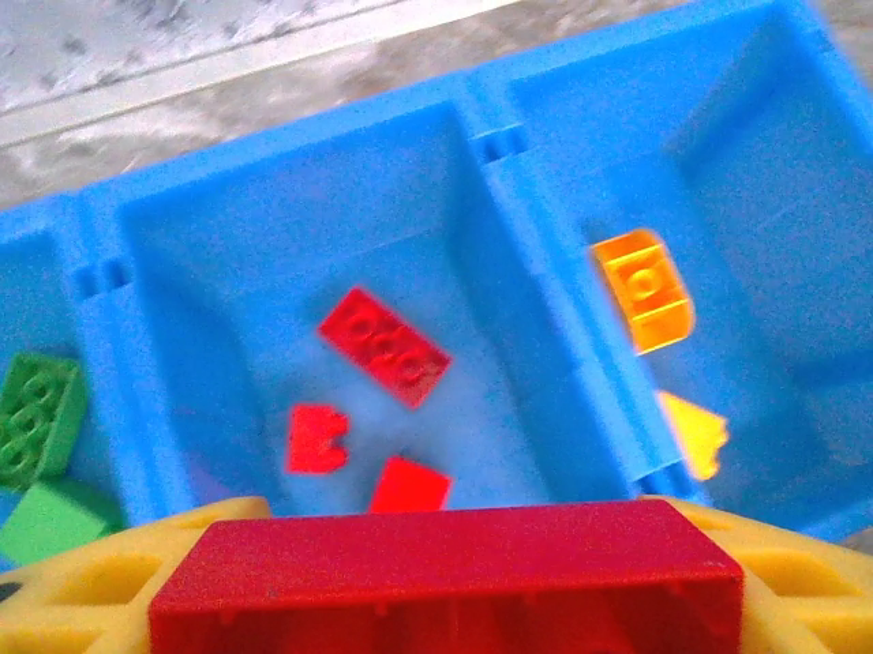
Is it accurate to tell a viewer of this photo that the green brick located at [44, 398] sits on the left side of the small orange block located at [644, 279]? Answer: Yes
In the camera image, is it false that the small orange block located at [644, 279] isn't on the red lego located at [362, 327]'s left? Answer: No
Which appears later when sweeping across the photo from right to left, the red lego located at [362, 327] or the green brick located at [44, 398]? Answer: The green brick
